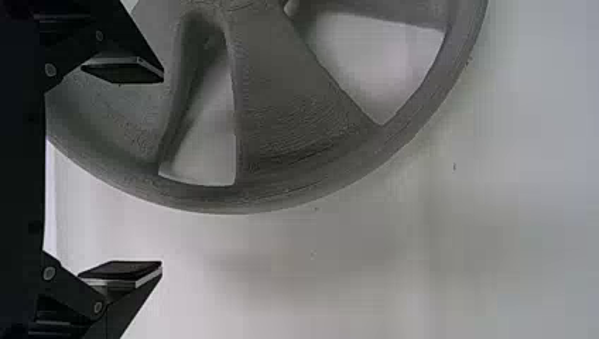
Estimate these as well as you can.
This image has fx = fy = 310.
The wheel @ (283, 106): more than 100 mm from the lens or not? -> Yes.
Need depth of point (218, 301) from the camera. -> Roughly 206 mm.
Report the depth value at point (565, 209). -> Roughly 192 mm.
Tell me the distance from the viewpoint to point (312, 235). -> Roughly 203 mm.
Quick one: depth of point (526, 30)? -> Roughly 201 mm.
